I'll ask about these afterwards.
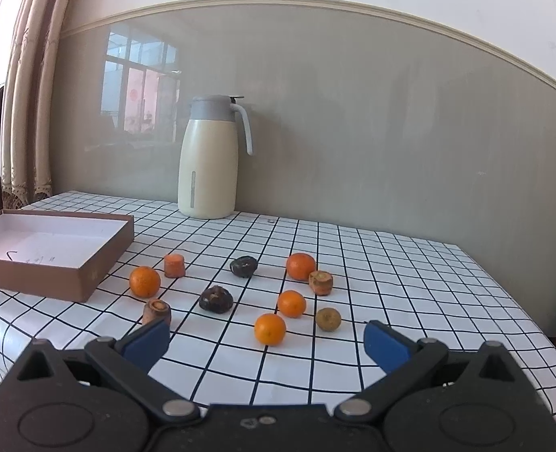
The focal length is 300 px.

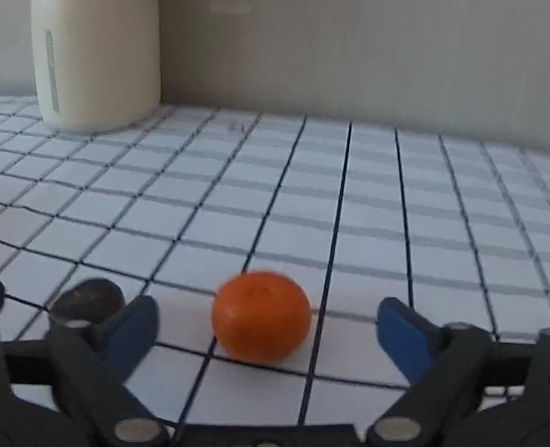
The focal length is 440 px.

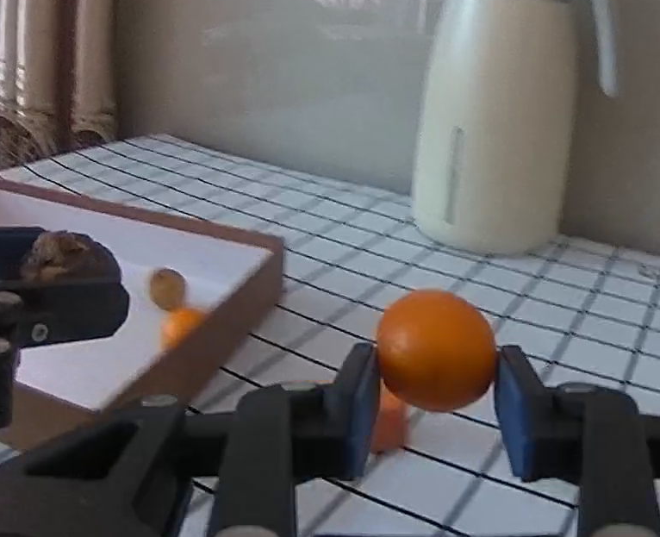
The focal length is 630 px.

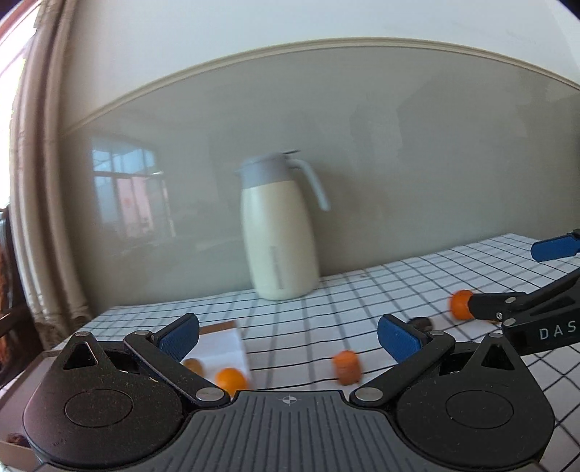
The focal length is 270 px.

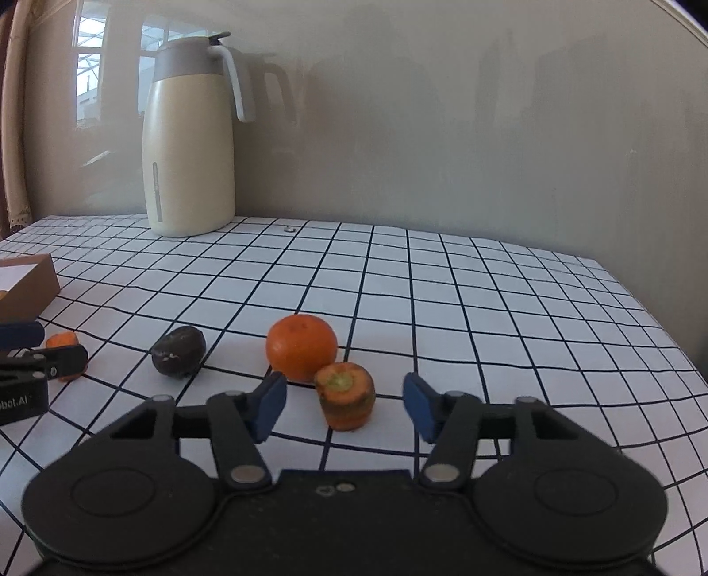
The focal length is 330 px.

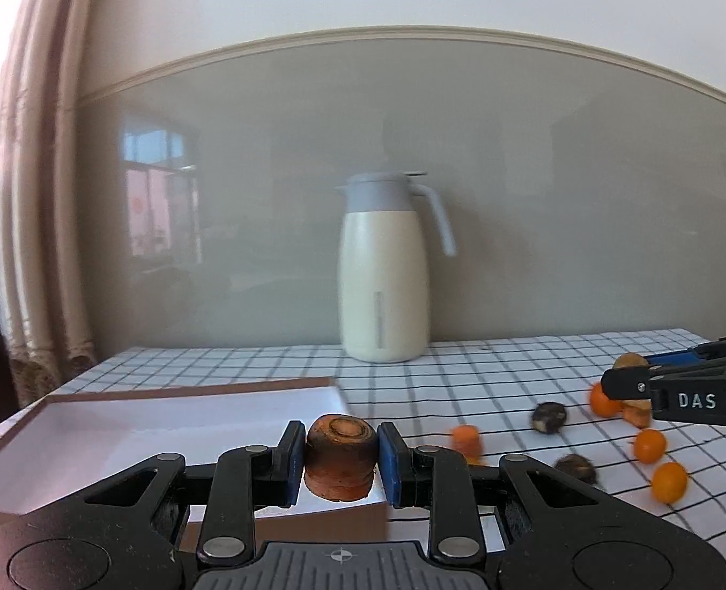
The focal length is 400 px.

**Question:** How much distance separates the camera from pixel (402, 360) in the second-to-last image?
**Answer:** Pixel (402, 360) in the second-to-last image sits about 22.0 centimeters away.

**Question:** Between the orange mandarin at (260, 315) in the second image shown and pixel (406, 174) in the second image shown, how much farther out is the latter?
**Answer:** Something like 18.0 centimeters.

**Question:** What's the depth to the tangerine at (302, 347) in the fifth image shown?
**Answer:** It's 18.3 centimeters away.

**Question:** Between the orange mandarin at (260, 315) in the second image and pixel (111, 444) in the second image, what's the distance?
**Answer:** That's roughly 12.4 centimeters.

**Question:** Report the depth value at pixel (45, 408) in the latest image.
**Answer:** Somewhere near 31.8 centimeters.

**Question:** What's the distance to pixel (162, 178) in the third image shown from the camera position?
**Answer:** Looks like 67.7 centimeters.

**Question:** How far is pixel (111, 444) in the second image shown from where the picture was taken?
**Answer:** Close to 5.3 centimeters.

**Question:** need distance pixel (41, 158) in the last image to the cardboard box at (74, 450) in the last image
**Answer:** Close to 59.0 centimeters.

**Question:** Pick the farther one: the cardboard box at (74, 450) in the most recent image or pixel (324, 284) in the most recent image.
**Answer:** Pixel (324, 284) in the most recent image lies farther out.

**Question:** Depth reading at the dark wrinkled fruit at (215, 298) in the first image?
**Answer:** The camera is 31.9 centimeters from the dark wrinkled fruit at (215, 298) in the first image.

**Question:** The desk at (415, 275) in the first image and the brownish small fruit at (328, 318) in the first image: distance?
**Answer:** Looks like 25.7 centimeters.

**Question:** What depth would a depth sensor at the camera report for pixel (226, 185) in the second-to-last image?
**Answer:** Maybe 40.1 centimeters.

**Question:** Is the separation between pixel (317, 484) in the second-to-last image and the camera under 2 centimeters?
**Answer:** no

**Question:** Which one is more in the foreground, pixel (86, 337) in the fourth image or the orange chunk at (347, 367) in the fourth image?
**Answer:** Pixel (86, 337) in the fourth image is closer to the camera.

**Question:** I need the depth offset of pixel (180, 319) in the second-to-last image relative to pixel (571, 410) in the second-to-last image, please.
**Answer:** My estimate is 6.6 centimeters.

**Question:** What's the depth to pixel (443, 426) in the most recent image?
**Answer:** Looks like 37.9 centimeters.

